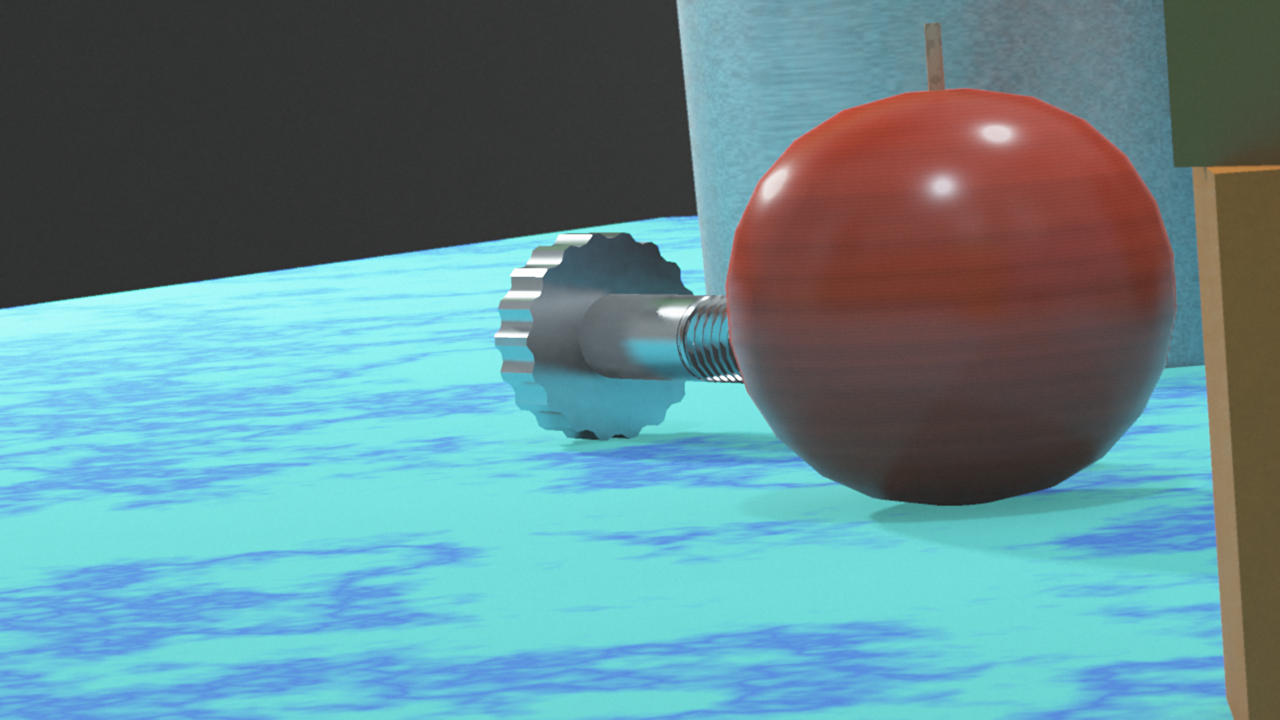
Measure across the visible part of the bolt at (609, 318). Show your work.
True size ≈ 3.9 cm
Edge pixels: (592, 232), (633, 437)
Size in the image = √((633 - 592)² + (437 - 232)²) = 209 px
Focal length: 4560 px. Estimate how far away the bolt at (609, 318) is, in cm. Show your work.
Distance from the camera = focal length × true size / size in the image = 4560 × 3.9 / 209 = 85.1 cm
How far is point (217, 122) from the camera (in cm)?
385.1
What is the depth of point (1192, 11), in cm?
44.6
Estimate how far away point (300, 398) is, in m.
0.996
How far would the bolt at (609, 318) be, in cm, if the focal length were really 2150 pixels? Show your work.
Distance from the camera = focal length × true size / size in the image = 2150 × 3.9 / 209 = 40.1 cm
